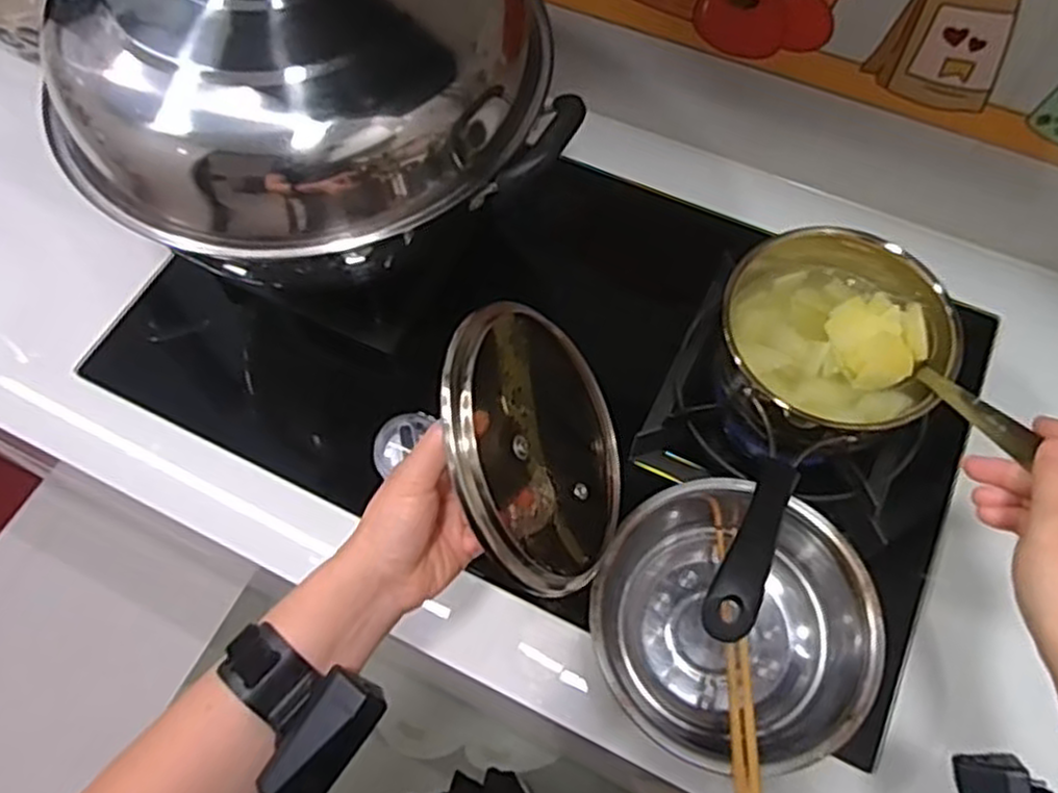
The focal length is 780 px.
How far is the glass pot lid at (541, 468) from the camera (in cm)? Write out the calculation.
Edge pixels: (490, 303), (570, 595)
Actual size ≈ 17.6 cm
Size in the image = √((570 - 490)² + (595 - 303)²) = 303 px
Distance = focal length × actual size / size in the image = 780 × 17.6 / 303 = 45.3 cm
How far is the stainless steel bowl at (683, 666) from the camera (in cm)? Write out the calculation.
Edge pixels: (588, 623), (884, 623)
Actual size ≈ 22.6 cm
Size in the image = 884 - 588 = 296 px
Distance = focal length × actual size / size in the image = 780 × 22.6 / 296 = 59.6 cm
